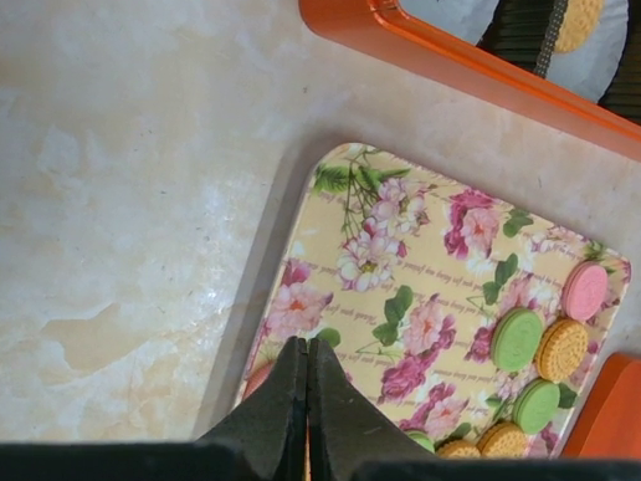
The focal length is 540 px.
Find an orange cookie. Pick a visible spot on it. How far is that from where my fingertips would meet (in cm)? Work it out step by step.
Where the fingertips would meet: pixel (308, 349), depth ≈ 14.9 cm
Orange cookie: pixel (564, 342), depth ≈ 38.7 cm
Ahead = object depth - fingertip depth = 38.7 - 14.9 = 23.8 cm
Right of the fingertips ≈ 18.5 cm
Down from the fingertips ≈ 2.6 cm
Straight-line distance = √(ahead² + right² + down²) = √(23.8² + 18.5² + 2.6²) = 30.3 cm
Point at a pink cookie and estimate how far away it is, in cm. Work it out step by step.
Position in the image: (586, 285)
Opposite edges: (573, 319), (596, 264)
Span in pixels = √((596 - 573)² + (319 - 264)²) = 60 px
Real span ≈ 4.3 cm
Distance from the camera = focal length × real span / span in pixels = 540 × 4.3 / 60 = 38.7 cm
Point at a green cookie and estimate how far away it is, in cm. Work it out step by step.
Position in the image: (521, 328)
Opposite edges: (505, 370), (526, 309)
Span in pixels = √((526 - 505)² + (370 - 309)²) = 65 px
Real span ≈ 4.4 cm
Distance from the camera = focal length × real span / span in pixels = 540 × 4.4 / 65 = 36.6 cm
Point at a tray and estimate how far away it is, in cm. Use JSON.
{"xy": [418, 255], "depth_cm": 30.4}
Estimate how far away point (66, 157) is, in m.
0.204
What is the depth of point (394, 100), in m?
0.269
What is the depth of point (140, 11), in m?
0.201
